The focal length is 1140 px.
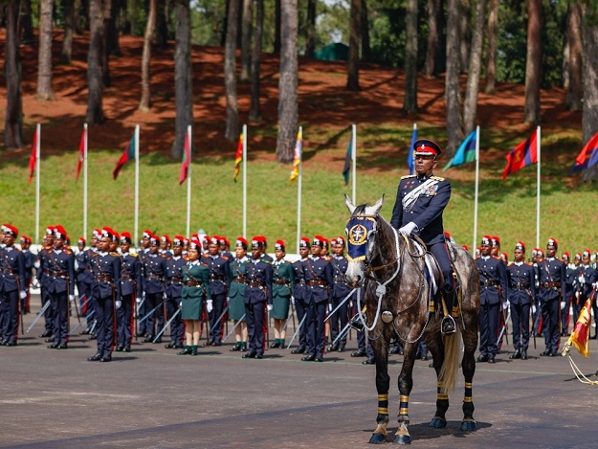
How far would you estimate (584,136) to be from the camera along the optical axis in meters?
40.2

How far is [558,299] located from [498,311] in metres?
1.52

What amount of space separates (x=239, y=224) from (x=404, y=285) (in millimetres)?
27670

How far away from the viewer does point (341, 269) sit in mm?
20487

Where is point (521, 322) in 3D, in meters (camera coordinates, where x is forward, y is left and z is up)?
(20.05, -3.95, -1.73)

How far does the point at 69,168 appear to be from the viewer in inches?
1770

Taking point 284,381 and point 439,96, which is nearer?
point 284,381

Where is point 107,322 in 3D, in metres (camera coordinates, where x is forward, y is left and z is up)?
(18.43, 3.08, -1.57)

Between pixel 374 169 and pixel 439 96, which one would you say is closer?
pixel 374 169

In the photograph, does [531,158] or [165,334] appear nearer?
[165,334]

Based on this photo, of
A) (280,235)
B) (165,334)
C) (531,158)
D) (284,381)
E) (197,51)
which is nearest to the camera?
(284,381)

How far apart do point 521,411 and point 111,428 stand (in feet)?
15.0

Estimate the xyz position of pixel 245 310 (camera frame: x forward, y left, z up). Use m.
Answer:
(20.00, 0.94, -1.51)

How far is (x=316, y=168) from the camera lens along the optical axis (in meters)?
44.7

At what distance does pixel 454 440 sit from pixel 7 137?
39.5 meters

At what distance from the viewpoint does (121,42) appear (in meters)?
69.5

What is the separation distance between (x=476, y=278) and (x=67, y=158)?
35.8 meters

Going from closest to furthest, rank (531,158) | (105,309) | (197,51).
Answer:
1. (105,309)
2. (531,158)
3. (197,51)

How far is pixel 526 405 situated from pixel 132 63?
52223 mm

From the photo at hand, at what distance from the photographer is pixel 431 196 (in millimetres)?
11454

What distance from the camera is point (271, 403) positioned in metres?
13.2

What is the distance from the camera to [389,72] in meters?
65.2

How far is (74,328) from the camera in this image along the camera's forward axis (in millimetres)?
24507
